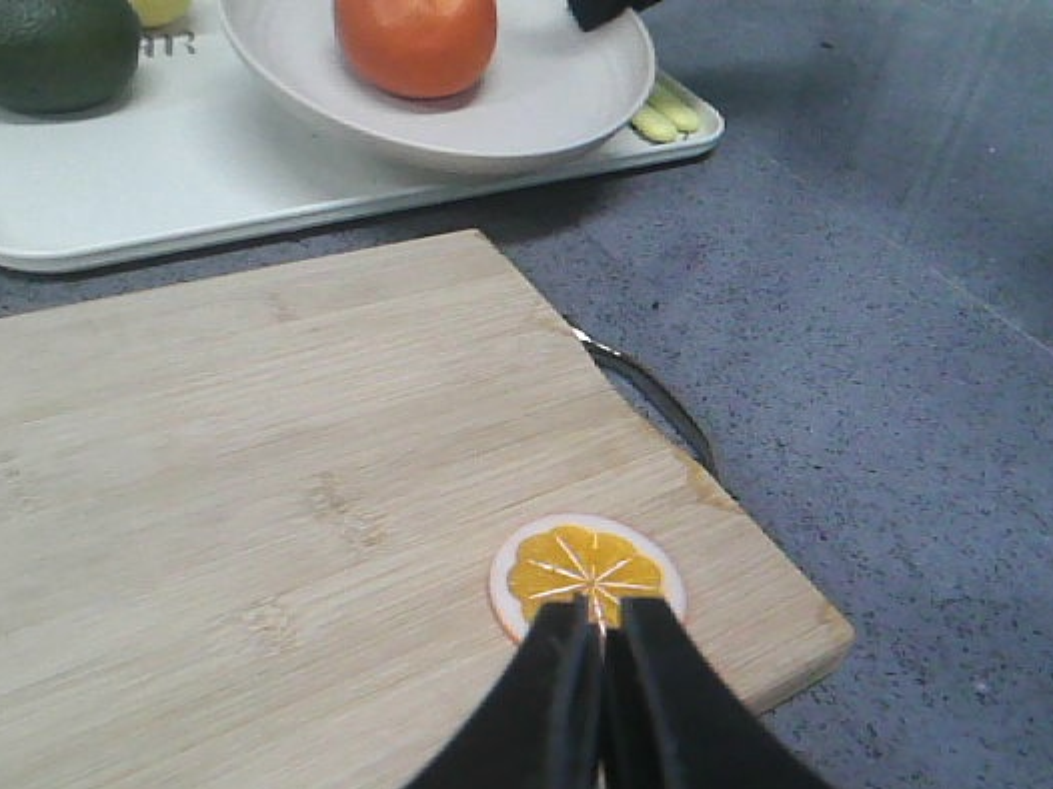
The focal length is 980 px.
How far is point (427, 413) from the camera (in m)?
0.337
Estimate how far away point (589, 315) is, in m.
0.420
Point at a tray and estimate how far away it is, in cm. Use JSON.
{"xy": [203, 161], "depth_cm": 45.1}
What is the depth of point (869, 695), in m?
0.301
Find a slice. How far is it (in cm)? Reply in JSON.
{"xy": [567, 555], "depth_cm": 29.6}
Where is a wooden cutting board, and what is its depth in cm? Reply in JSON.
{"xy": [247, 489], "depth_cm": 30.2}
